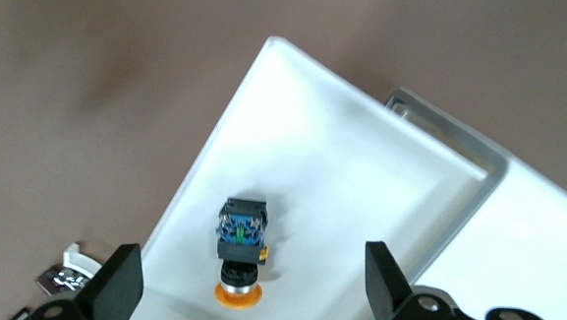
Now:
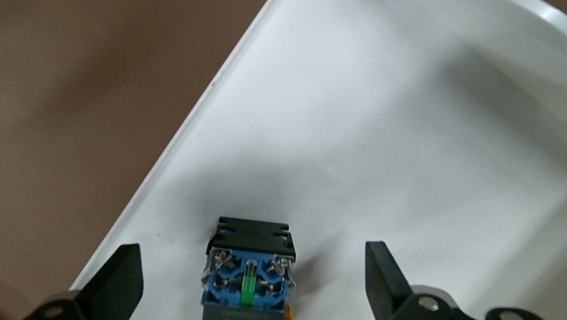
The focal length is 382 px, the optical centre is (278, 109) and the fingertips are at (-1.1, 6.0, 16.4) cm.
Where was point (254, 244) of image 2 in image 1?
[243, 212]
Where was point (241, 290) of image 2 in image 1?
[236, 236]
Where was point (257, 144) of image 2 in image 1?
[246, 157]
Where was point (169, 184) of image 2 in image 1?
[199, 180]
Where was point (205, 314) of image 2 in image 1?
[218, 248]
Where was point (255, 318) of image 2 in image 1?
[243, 250]
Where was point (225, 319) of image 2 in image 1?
[228, 251]
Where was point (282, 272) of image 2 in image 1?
[257, 226]
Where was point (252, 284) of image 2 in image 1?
[241, 232]
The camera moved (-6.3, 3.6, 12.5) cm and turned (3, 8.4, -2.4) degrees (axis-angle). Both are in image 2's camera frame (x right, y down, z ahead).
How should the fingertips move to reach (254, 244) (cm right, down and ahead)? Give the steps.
Same point in image 1: (243, 212)
Lens distortion: small
Without the rotation = (243, 212) rotated by (-3, -8.4, 2.4) degrees = (179, 234)
Disparity in x = 179 − 254 = -75 px
Pixels from centre = 179 − 278 = -99 px
Depth = (focal length × move right − pixels from centre × move ahead) / disparity = (382 × (-6.3) − (-99) × 12.5) / (-75) = (-2406.6 − (-1237.5)) / (-75) = -1169.1 / (-75) = 15.6 cm
Right of the camera = (x − centre x) × depth / focal length = (254 − 278) × 15.6 / 382 = -1.0 cm
Down from the camera = (y − centre y) × depth / focal length = (244 − 109) × 15.6 / 382 = 5.5 cm
From the fingertips = (right, down, depth) − fingertips = (-1.0, 5.5, 15.6) − (-1.1, 6.0, 16.4) = (0.1, -0.5, -0.8) cm
Between the fingers? yes
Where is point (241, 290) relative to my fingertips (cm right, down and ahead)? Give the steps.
Same point in image 1: (236, 236)
Lens distortion: small
Without the rotation = (236, 236) rotated by (-3, -8.4, 2.4) degrees = (171, 260)
Disparity in x = 171 − 241 = -70 px
Pixels from centre = 171 − 278 = -107 px
Depth = (focal length × move right − pixels from centre × move ahead) / disparity = (382 × (-6.3) − (-107) × 12.5) / (-70) = (-2406.6 − (-1337.5)) / (-70) = -1069.1 / (-70) = 15.3 cm
Right of the camera = (x − centre x) × depth / focal length = (241 − 278) × 15.3 / 382 = -1.5 cm
Down from the camera = (y − centre y) × depth / focal length = (290 − 109) × 15.3 / 382 = 7.2 cm
From the fingertips = (right, down, depth) − fingertips = (-1.5, 7.2, 15.3) − (-1.1, 6.0, 16.4) = (-0.4, 1.2, -1.1) cm
Between the fingers? maybe
